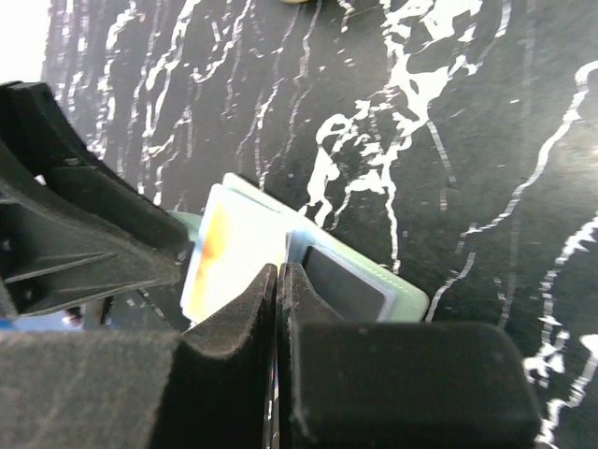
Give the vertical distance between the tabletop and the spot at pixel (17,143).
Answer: 117 millimetres
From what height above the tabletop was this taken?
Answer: 166 millimetres
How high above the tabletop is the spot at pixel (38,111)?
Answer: 109 millimetres
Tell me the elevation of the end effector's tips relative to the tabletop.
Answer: 58 millimetres
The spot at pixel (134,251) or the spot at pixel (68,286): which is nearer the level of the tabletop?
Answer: the spot at pixel (134,251)
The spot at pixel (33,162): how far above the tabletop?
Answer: 108 millimetres
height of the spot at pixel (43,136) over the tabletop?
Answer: 106 millimetres
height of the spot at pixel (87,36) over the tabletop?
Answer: 0 millimetres
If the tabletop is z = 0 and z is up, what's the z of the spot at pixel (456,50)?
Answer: 0 millimetres
